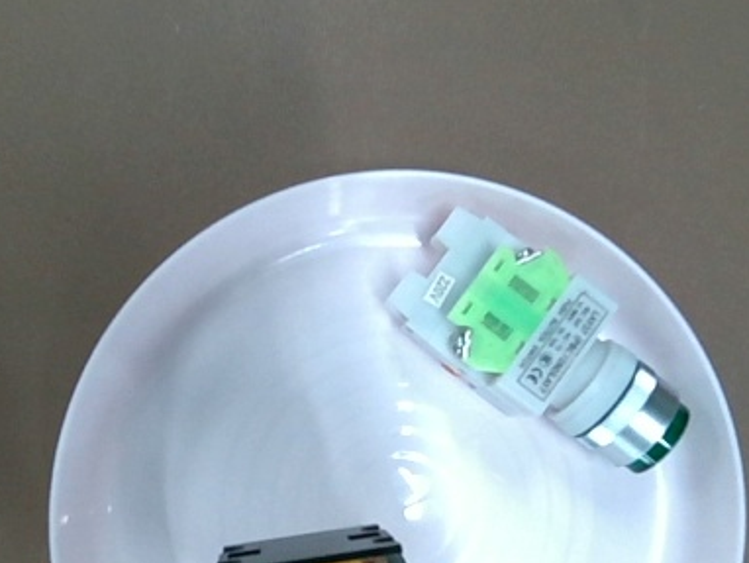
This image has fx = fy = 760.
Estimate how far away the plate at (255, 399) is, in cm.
20.3
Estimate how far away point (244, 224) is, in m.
0.202
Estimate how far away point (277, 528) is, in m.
0.212
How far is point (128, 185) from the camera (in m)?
0.215
